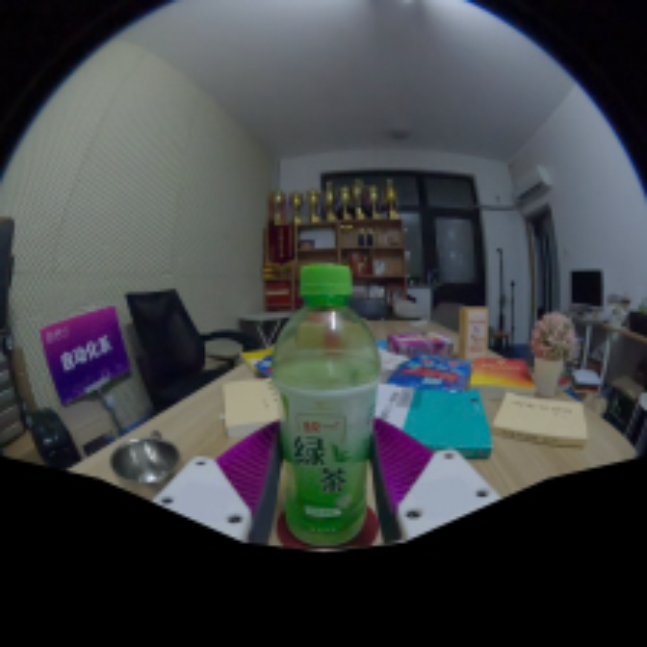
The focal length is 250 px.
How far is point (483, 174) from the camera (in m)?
2.895
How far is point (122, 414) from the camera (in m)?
1.050
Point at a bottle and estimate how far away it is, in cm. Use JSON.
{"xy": [324, 405], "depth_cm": 10.4}
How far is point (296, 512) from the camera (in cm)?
12.2
